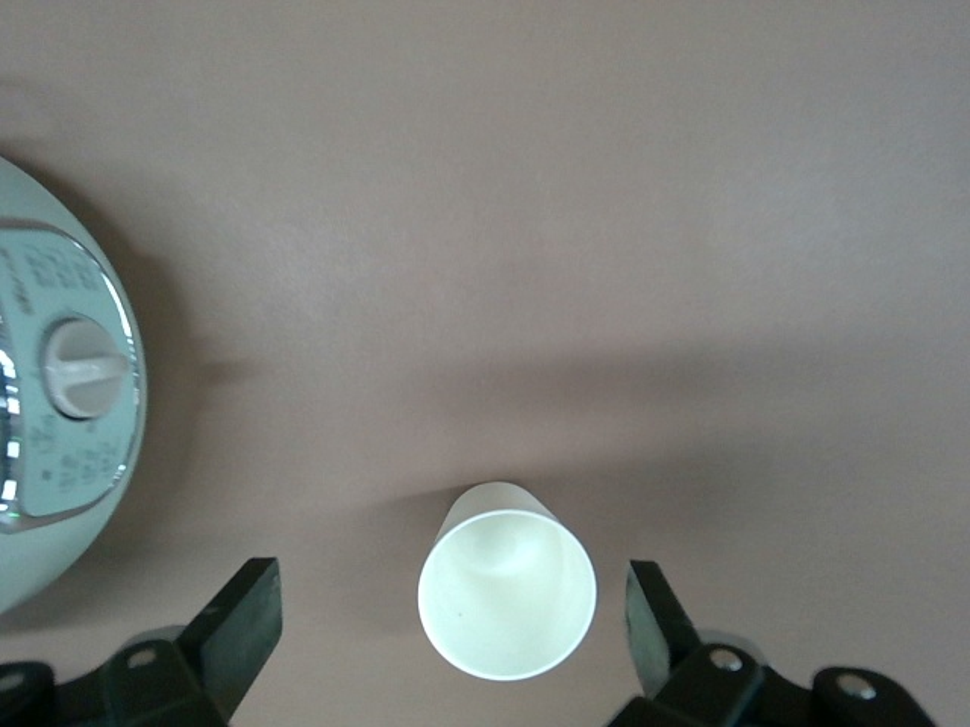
How far is the cup from the end of the gripper fingers?
[a] 9 cm [b] 17 cm
Answer: [b] 17 cm
